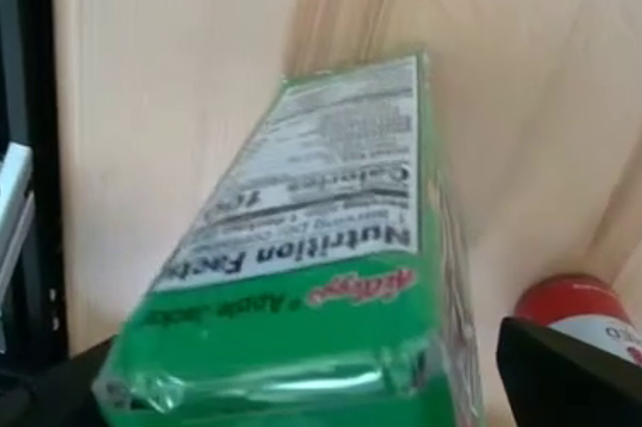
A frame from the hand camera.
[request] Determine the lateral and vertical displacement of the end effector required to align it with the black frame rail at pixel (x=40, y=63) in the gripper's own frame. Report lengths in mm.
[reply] Left: 90 mm, up: 49 mm.
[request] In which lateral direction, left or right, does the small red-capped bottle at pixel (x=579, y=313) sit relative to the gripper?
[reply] Right.
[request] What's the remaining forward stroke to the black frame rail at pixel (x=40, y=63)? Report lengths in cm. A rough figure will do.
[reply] Approximately 9 cm.
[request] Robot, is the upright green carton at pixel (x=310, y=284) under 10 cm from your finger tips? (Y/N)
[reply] Y.
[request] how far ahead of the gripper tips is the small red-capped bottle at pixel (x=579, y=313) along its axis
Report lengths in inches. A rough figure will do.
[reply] Approximately 2 in.
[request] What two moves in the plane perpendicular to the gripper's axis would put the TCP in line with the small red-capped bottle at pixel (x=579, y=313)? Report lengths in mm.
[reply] Right: 76 mm, down: 21 mm.
